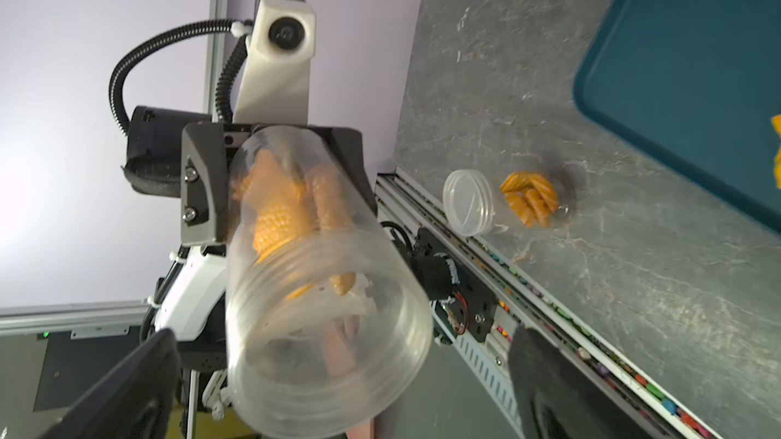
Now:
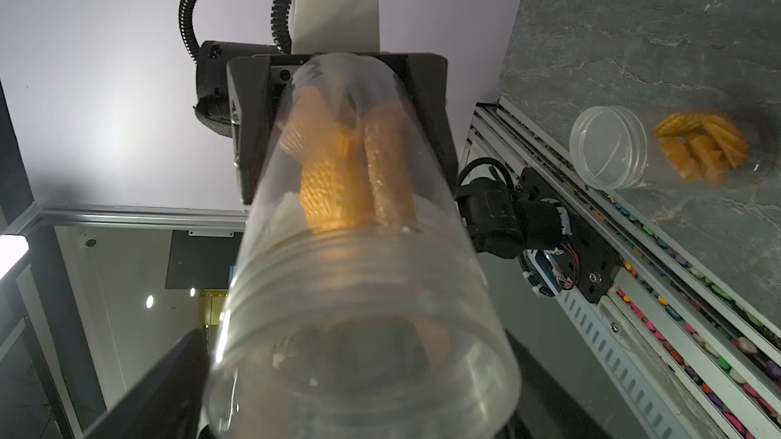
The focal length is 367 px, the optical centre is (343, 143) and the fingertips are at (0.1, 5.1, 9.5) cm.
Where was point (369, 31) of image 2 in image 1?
[299, 108]
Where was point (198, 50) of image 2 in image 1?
[128, 117]
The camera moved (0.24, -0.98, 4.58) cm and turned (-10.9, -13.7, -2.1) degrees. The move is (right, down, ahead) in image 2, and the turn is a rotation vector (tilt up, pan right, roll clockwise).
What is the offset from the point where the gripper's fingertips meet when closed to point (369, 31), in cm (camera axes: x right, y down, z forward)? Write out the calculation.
Match in image 1: (299, 108)
Lens distortion: small, but non-square pixels can throw off triangulation
Depth by eye ~ 18.8 cm
Right of the camera ~ 1.3 cm
Down from the camera ~ -5.3 cm
From the fingertips = (right, down, depth) - fingertips = (1.3, -5.3, 18.8) - (0.1, 5.1, 9.5) = (1.2, -10.4, 9.3) cm
Would the fingertips close on that exact spot? no
